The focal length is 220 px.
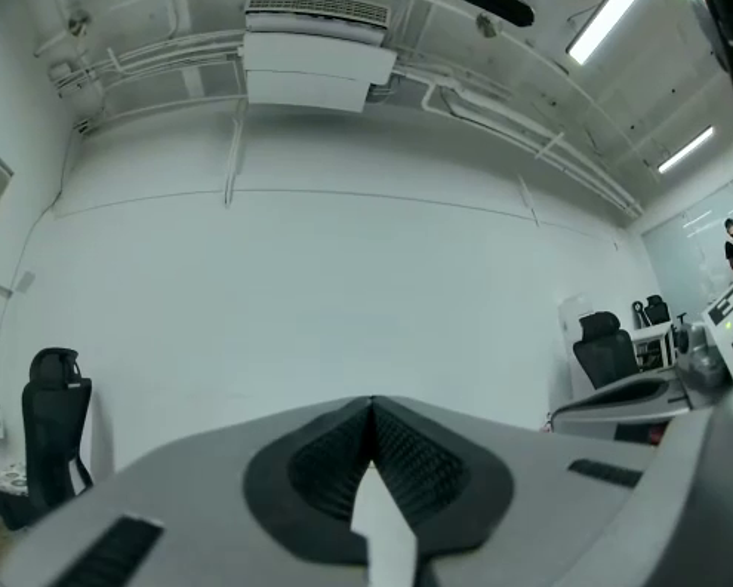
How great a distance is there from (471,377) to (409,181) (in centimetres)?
132.8

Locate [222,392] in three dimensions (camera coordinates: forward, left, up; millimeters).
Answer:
(847, 634, -438)

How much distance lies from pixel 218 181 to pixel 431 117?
204.5cm

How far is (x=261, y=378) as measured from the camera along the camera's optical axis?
90.7 centimetres

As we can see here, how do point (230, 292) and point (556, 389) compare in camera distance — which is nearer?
point (230, 292)

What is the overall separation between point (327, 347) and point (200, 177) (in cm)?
130.5

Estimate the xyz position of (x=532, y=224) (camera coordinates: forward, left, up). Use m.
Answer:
(1.679, -1.488, 0.614)

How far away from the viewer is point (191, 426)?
30.01 inches

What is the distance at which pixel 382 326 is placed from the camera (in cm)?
110.3

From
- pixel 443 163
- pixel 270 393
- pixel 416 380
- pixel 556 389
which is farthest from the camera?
pixel 443 163

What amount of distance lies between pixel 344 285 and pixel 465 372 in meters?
0.807

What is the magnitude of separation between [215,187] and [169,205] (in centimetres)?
30.2

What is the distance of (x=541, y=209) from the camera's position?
180.4 cm

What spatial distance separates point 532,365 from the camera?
4.062 feet

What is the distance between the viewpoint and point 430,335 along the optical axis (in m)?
1.143

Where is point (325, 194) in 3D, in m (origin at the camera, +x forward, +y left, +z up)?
(1.267, 0.251, 0.595)

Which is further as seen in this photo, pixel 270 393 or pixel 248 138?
pixel 248 138

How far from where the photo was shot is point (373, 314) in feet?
3.646

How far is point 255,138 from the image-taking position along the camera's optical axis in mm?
1300

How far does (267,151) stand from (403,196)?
975 mm

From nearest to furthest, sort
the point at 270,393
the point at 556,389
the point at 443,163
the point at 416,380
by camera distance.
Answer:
the point at 270,393 → the point at 416,380 → the point at 556,389 → the point at 443,163

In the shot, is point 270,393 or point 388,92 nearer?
point 270,393

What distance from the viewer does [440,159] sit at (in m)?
1.636
